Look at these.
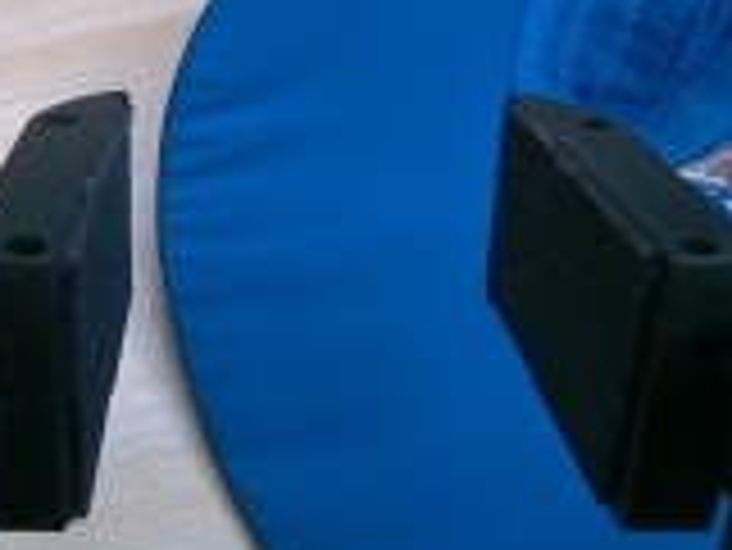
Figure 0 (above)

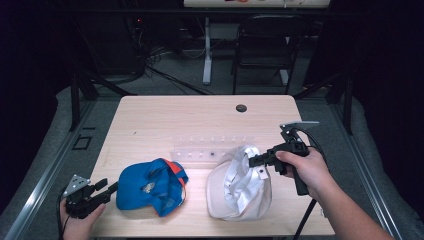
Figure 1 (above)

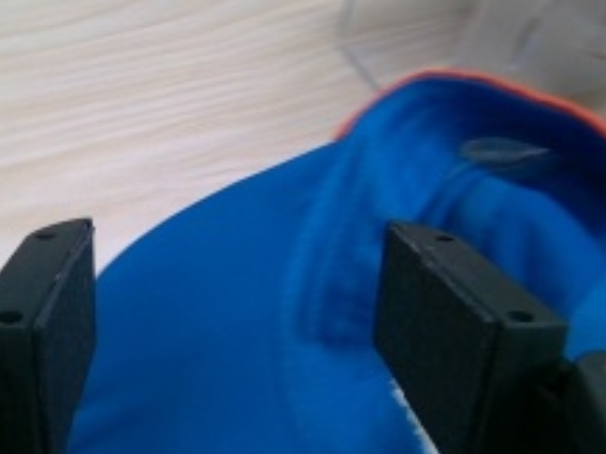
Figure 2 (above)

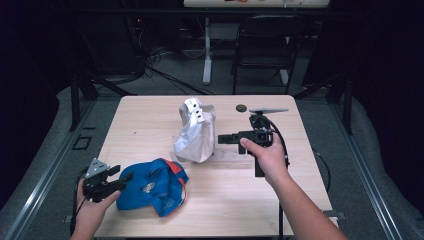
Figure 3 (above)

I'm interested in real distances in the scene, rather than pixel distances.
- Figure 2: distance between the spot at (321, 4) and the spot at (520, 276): 7.0 inches
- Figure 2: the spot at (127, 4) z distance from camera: 11.1 inches
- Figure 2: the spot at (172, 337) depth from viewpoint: 6.1 inches
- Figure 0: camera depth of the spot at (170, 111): 6.3 inches
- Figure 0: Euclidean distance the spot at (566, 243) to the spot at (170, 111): 3.3 inches
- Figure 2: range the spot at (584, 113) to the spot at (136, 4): 7.7 inches
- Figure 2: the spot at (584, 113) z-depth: 7.7 inches
